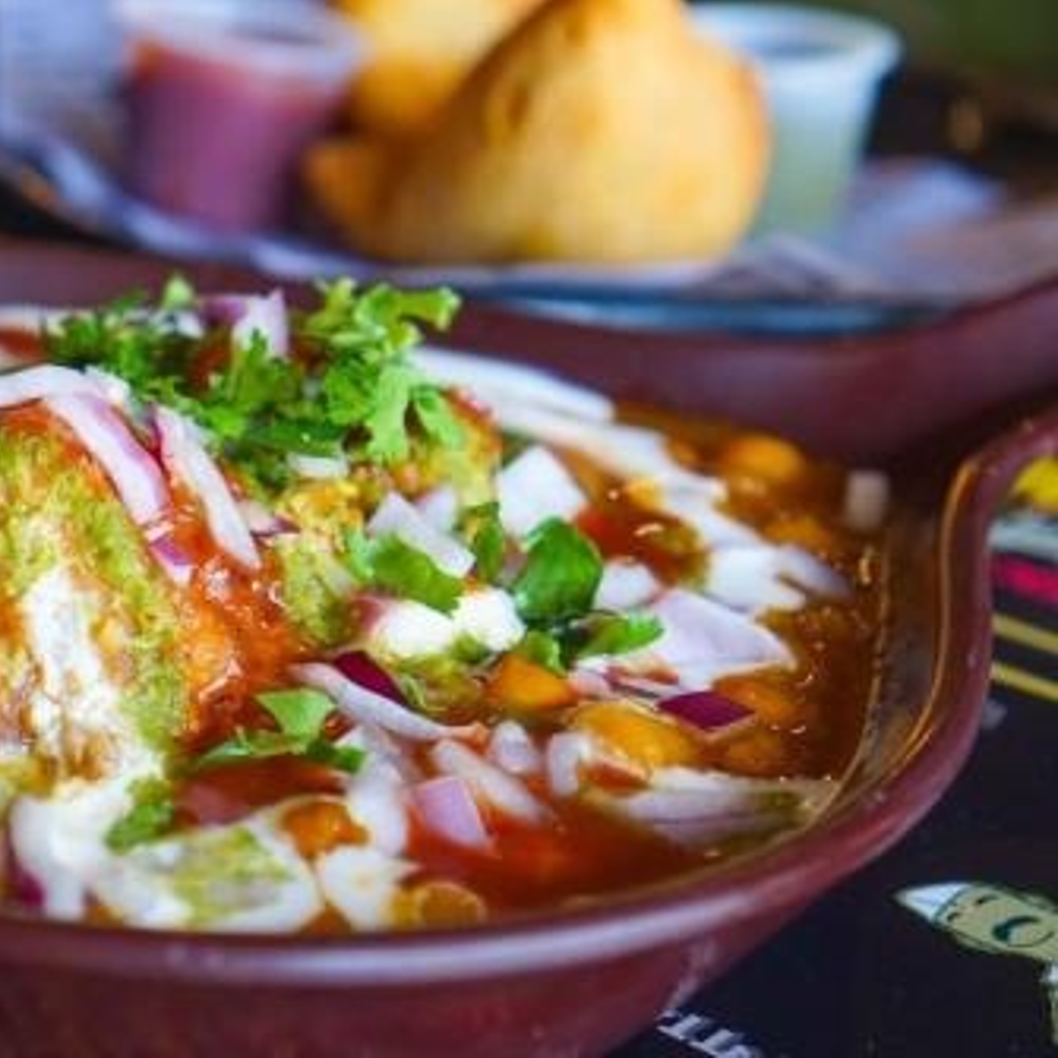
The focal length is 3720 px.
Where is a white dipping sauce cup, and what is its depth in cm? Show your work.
Position in the image: (806, 99)
Opposite edges: (794, 7), (825, 228)
Size in pixels = sqrt((825 - 794)^2 + (228 - 7)^2) = 223 px
True size ≈ 4.1 cm
Distance from the camera = focal length * true size / size in pixels = 3720 * 4.1 / 223 = 68.4 cm
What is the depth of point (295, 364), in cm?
44.9
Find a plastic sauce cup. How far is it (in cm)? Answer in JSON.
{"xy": [225, 96], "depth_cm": 65.4}
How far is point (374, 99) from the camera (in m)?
0.679
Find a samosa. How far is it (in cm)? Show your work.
Position in the image: (570, 137)
Opposite edges: (339, 222), (750, 71)
Size in pixels = sqrt((750 - 339)^2 + (222 - 71)^2) = 438 px
True size ≈ 7.4 cm
Distance from the camera = focal length * true size / size in pixels = 3720 * 7.4 / 438 = 62.8 cm
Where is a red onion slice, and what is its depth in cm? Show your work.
Position in the image: (377, 709)
Opposite edges: (292, 671), (465, 737)
Size in pixels = sqrt((465 - 292)^2 + (737 - 671)^2) = 185 px
True size ≈ 2.1 cm
Distance from the camera = focal length * true size / size in pixels = 3720 * 2.1 / 185 = 42.2 cm
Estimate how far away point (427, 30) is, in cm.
68.7
